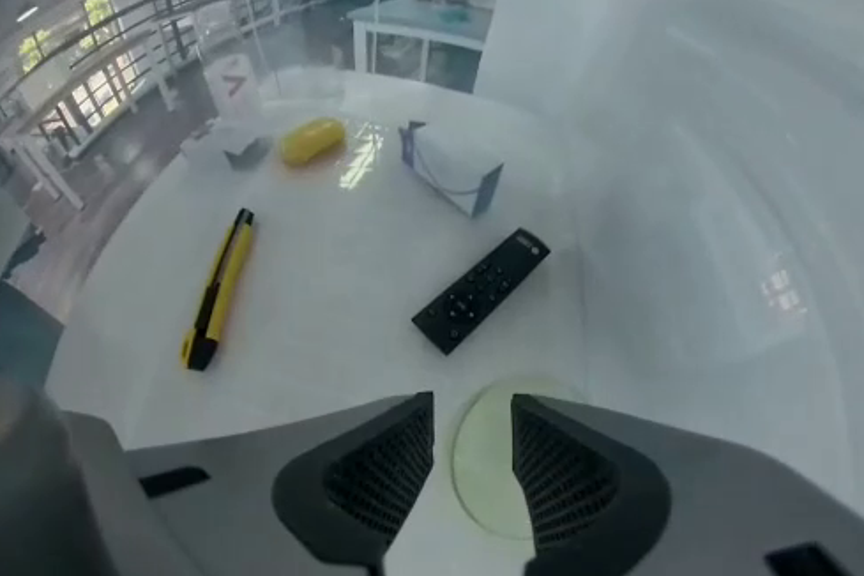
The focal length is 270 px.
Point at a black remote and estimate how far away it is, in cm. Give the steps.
Location: (481, 290)
Edge pixels: (467, 271), (499, 304)
Size in pixels = √((499 - 467)² + (304 - 271)²) = 46 px
True size ≈ 4.5 cm
Distance = focal length · true size / size in pixels = 270 · 4.5 / 46 = 26.4 cm
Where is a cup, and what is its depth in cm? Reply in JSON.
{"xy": [481, 469], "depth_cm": 19.8}
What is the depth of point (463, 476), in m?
0.19
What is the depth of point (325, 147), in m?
0.32
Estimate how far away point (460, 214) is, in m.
0.31
